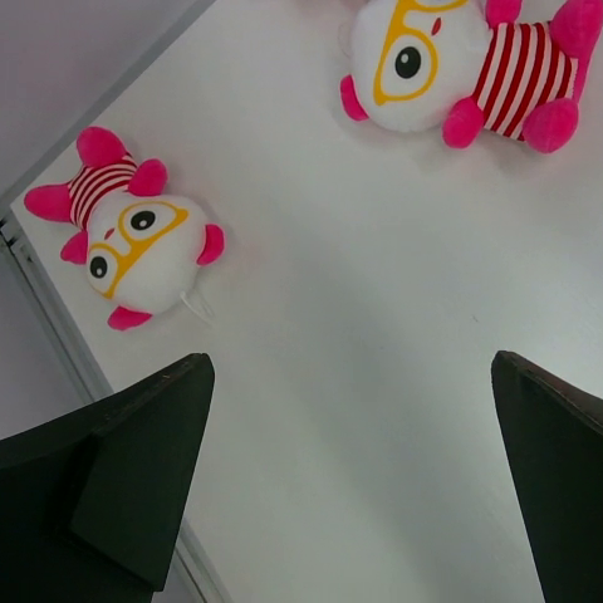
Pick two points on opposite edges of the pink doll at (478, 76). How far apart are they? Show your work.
Physical size ≈ 18.9 cm
Opposite edges: (347, 76), (586, 76)
Size in pixels = 586 - 347 = 239 px
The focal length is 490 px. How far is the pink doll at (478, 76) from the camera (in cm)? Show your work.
Depth = focal length × physical size / size in pixels = 490 × 18.9 / 239 = 38.7 cm
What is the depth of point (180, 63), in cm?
52.0
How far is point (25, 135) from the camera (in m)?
0.55
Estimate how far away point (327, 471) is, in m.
0.46
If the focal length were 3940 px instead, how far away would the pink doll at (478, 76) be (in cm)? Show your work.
Depth = focal length × physical size / size in pixels = 3940 × 18.9 / 239 = 311.6 cm
